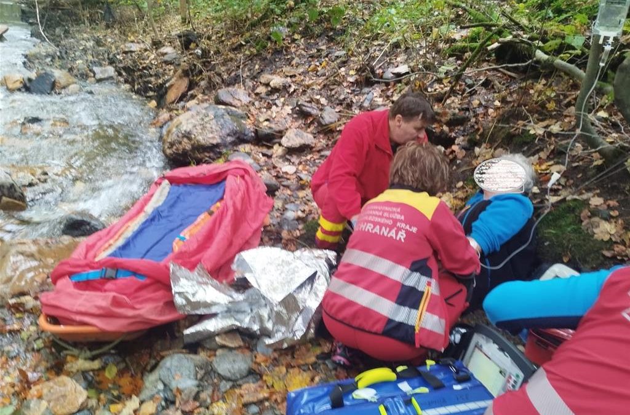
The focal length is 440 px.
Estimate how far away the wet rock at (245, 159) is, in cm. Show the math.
Edges: (227, 156), (260, 169)
Real size ~ 39.7 cm
Apparent size = sqrt((260 - 227)**2 + (169 - 156)**2) = 35 px
Depth = focal length * real size / apparent size = 440 * 39.7 / 35 = 499.1 cm
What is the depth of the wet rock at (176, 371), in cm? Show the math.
Edges: (156, 369), (196, 369)
Real size ~ 22.8 cm
Apparent size = 196 - 156 = 40 px
Depth = focal length * real size / apparent size = 440 * 22.8 / 40 = 250.8 cm
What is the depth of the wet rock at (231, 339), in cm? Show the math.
Edges: (216, 342), (241, 338)
Real size ~ 15.7 cm
Apparent size = sqrt((241 - 216)**2 + (342 - 338)**2) = 25 px
Depth = focal length * real size / apparent size = 440 * 15.7 / 25 = 276.3 cm
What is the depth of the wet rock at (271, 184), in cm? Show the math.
Edges: (265, 173), (274, 194)
Real size ~ 23.4 cm
Apparent size = sqrt((274 - 265)**2 + (194 - 173)**2) = 23 px
Depth = focal length * real size / apparent size = 440 * 23.4 / 23 = 447.7 cm
